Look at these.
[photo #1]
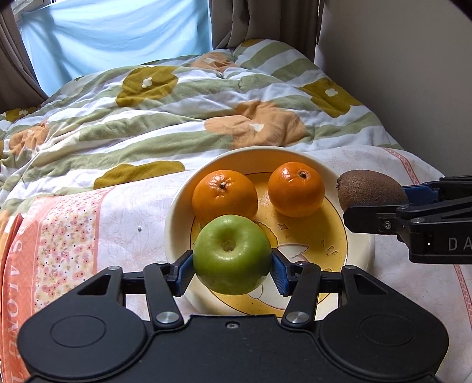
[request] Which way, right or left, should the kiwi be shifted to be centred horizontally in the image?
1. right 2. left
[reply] 2
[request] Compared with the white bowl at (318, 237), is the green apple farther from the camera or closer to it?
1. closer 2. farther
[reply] 1
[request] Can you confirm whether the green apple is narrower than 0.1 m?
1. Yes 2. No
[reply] 1
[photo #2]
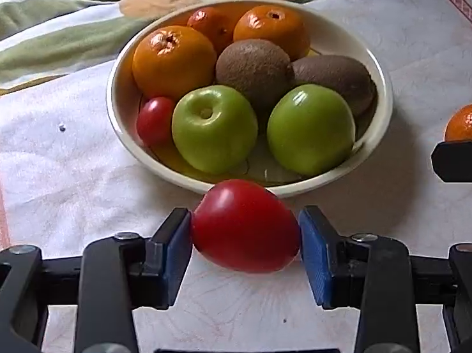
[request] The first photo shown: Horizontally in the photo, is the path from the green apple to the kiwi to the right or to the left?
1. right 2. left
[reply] 1
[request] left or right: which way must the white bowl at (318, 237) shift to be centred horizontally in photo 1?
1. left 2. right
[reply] 1
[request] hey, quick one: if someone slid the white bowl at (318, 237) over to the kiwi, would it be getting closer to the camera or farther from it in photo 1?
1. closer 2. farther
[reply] 1
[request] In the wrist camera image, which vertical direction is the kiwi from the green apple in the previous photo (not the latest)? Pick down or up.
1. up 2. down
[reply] 1
